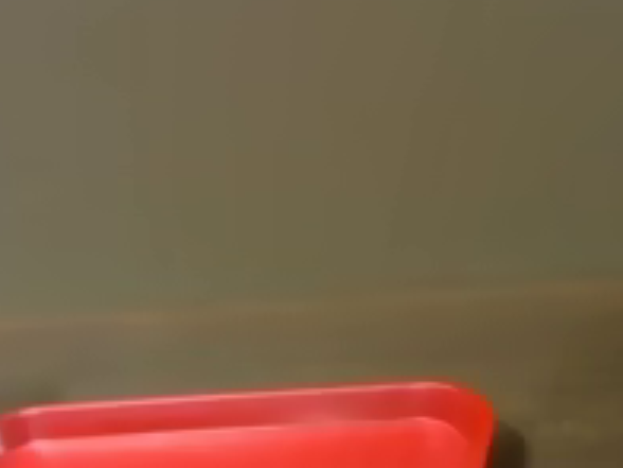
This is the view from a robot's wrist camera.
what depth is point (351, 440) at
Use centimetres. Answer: ~50.0 cm
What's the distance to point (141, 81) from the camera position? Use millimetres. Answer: ~678 mm
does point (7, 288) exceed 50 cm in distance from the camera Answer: yes
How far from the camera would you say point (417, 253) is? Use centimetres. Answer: ~65.8 cm
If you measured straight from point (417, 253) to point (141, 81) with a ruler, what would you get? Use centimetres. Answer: ~20.1 cm
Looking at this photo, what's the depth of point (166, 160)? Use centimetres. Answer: ~69.4 cm
